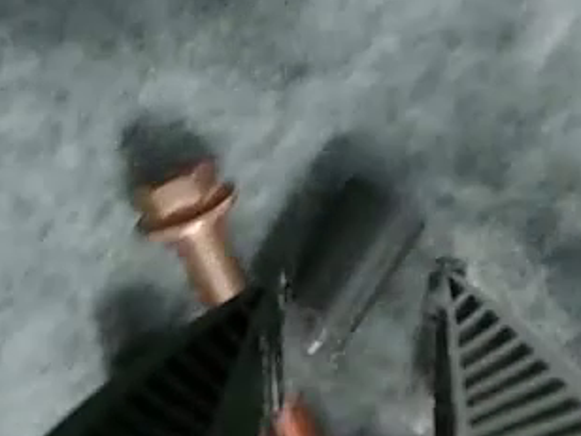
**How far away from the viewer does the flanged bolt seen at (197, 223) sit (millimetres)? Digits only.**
154

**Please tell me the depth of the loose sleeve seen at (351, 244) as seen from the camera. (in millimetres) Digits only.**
163

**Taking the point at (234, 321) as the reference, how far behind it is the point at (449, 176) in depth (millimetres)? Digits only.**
57

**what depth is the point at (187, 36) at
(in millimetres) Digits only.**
161

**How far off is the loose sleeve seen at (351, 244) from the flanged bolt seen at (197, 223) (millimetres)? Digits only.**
30

